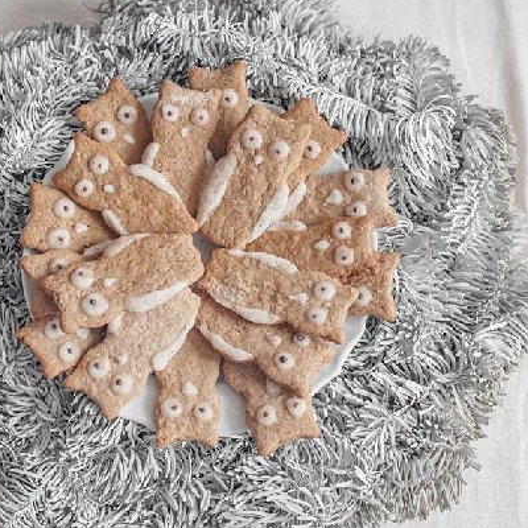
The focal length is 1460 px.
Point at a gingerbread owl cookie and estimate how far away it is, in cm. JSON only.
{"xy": [124, 279], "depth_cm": 80.8}
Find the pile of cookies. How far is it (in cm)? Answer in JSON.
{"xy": [163, 277], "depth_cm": 80.6}
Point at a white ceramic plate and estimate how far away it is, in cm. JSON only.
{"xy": [225, 392], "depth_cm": 82.6}
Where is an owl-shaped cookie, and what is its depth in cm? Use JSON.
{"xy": [184, 139], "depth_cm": 83.4}
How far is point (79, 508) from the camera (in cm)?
83.6
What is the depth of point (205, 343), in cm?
82.4
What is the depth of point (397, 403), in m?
0.845
